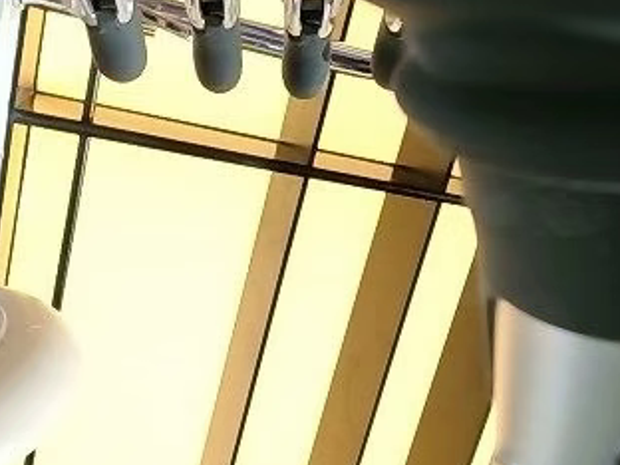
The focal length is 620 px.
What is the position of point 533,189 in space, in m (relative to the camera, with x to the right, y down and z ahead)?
(0.022, -0.004, 0.063)

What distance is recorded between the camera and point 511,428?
0.079 m

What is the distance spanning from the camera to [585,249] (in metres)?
0.063

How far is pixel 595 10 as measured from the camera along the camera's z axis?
0.172ft

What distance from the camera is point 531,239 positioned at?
2.60 inches

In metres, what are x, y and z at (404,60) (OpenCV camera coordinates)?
(0.010, -0.019, 0.069)

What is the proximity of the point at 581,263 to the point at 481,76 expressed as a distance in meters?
0.021

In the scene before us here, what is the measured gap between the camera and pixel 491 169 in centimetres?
6.5

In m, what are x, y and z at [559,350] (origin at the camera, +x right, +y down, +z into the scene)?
(0.026, 0.013, 0.070)

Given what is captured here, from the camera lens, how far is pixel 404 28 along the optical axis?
0.217ft

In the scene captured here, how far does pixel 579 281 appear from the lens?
2.56 inches

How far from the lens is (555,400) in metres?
0.073

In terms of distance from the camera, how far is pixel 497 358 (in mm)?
78

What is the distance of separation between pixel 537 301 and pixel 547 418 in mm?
15
